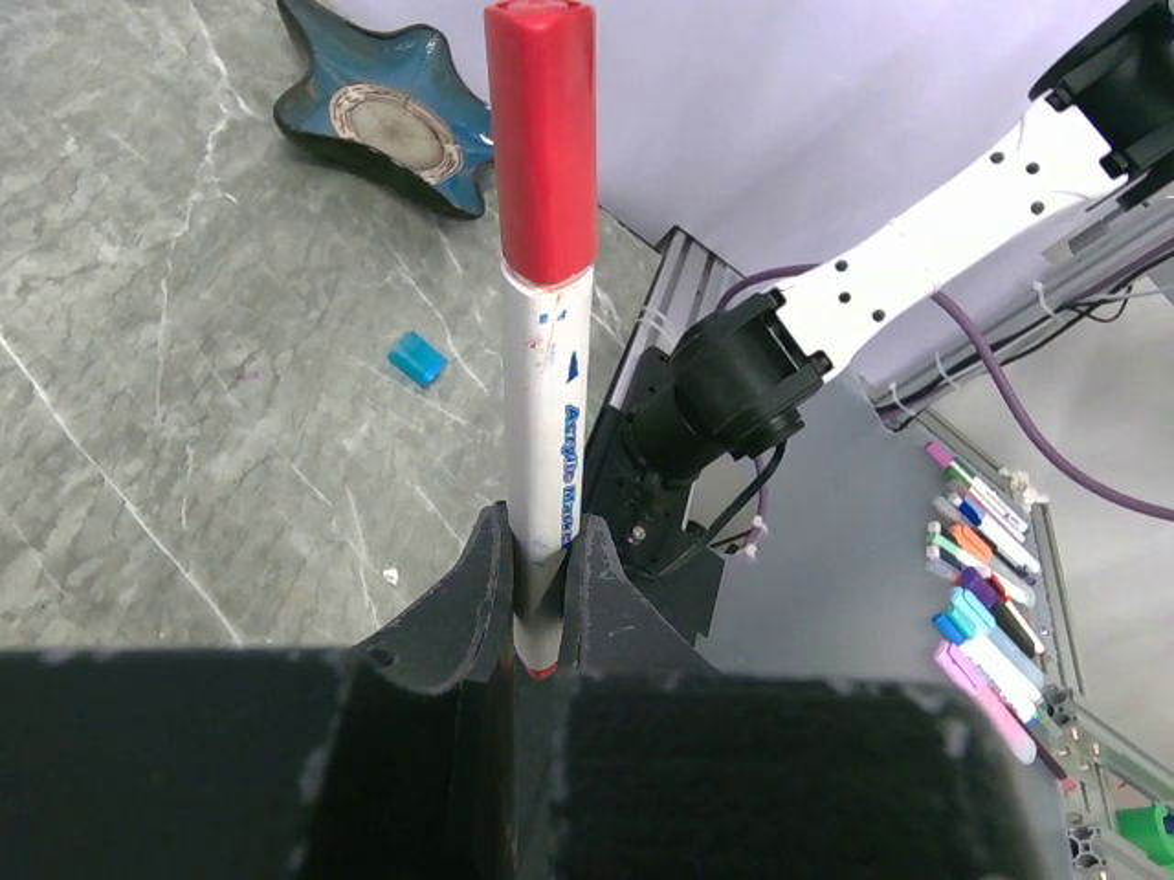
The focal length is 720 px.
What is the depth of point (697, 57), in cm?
60.6
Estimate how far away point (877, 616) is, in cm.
58.1
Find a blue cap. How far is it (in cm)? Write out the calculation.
Position in the image: (413, 356)
Opposite edges: (396, 343), (437, 375)
Span in pixels = √((437 − 396)² + (375 − 343)²) = 52 px
True span ≈ 3.2 cm
Depth = focal length × true span / span in pixels = 720 × 3.2 / 52 = 44.3 cm
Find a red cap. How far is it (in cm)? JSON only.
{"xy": [540, 41], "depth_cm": 7.1}
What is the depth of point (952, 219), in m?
0.39
